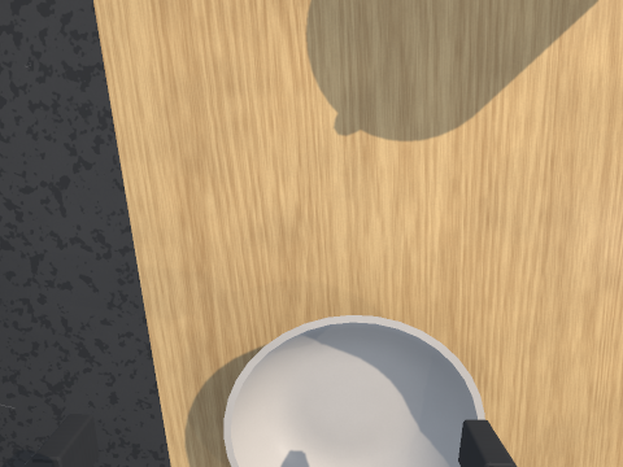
> Tell me how far into the scene the bowl at column 351, row 398 sits, measured from the camera. I need it in centimetres. A rough figure will do.
18 cm.
> What's the 3D distance the point at column 348, row 395 to the point at column 465, row 35 (centimetres)? A rough figure will do.
16 cm.
> What depth would a depth sensor at the camera report for the point at column 348, row 395 (centimetres)? A rough figure will do.
18 cm.
> the depth at the point at column 75, row 221 (centimetres)? A rough figure will do.
17 cm.
> If you measured straight from the point at column 436, row 184 to the bowl at column 351, row 398 with a ruler, what would you get (centimetres)? A rough figure will do.
10 cm.
> What's the z-distance of the point at column 465, row 35 from the camera (centimetres)? A rough figure will do.
15 cm.
